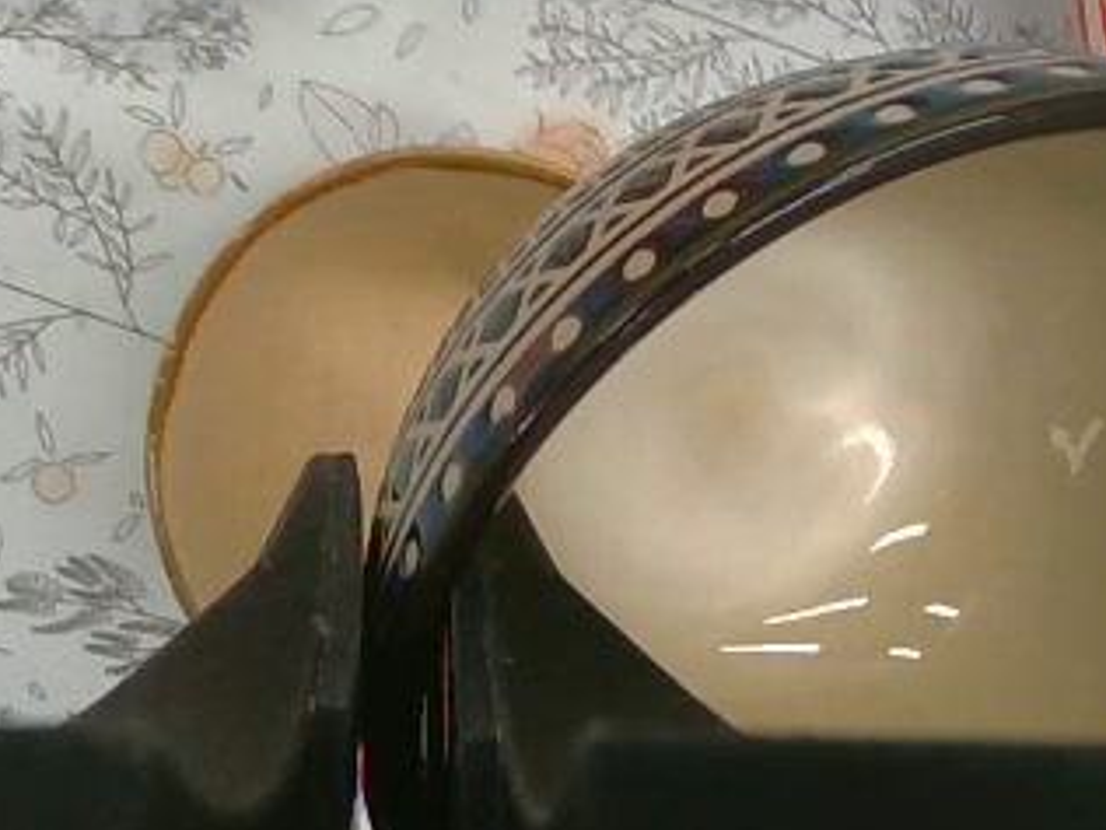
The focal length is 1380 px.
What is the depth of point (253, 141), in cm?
29.8
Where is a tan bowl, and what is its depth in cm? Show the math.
Location: (313, 327)
Opposite edges: (168, 574), (438, 148)
Span in pixels = sqrt((438 - 168)^2 + (574 - 148)^2) = 504 px
Real span ≈ 8.9 cm
Distance = focal length * real span / span in pixels = 1380 * 8.9 / 504 = 24.4 cm
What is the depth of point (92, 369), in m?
0.301
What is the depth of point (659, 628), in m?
0.165
